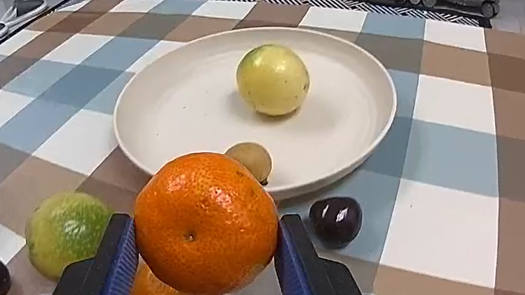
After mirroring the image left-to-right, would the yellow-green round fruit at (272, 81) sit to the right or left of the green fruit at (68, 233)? left
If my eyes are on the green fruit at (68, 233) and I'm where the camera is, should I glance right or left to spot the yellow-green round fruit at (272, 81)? right
